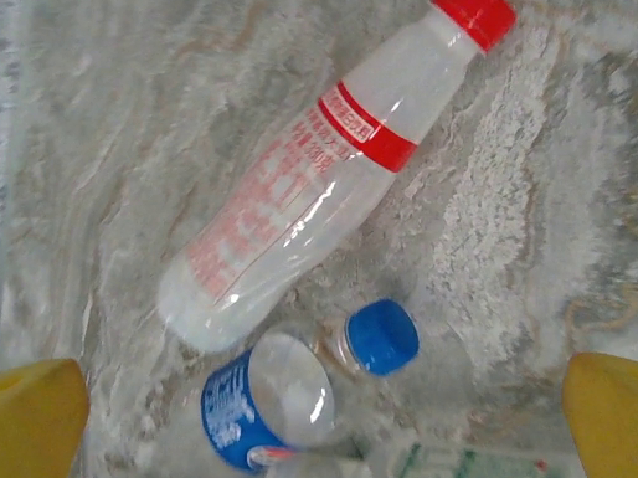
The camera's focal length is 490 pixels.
Quick one: left or right to line the gripper up with the blue-labelled bottle @ (282, 390)?
A. right
B. left
Answer: B
Looking at the frame, which way is the pale bottle @ (319, 166) from the blue-labelled bottle @ (282, 390), up or down?
A. down
B. up
Answer: B
With a forward move of 200 mm, do the fingertips end up beyond where they'd be level with the blue-labelled bottle @ (282, 390)?
A. No
B. Yes
Answer: B
